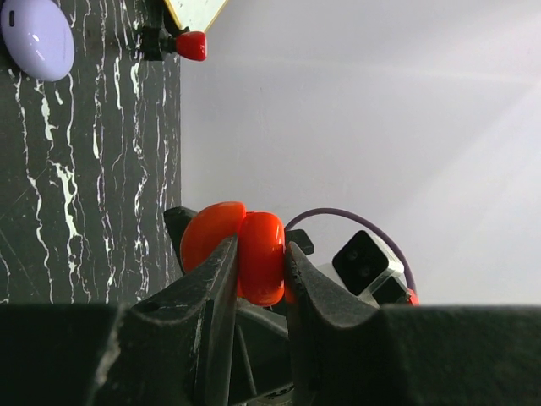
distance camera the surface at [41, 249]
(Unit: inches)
Roughly 9.0 inches.

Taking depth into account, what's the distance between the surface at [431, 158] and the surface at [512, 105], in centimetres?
roughly 18.9 centimetres

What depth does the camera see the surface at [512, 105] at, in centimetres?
That's 66.6 centimetres.

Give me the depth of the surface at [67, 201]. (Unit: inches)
Roughly 10.2 inches.

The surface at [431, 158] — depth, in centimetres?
Depth: 69.0 centimetres.

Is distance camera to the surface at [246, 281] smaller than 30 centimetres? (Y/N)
Y

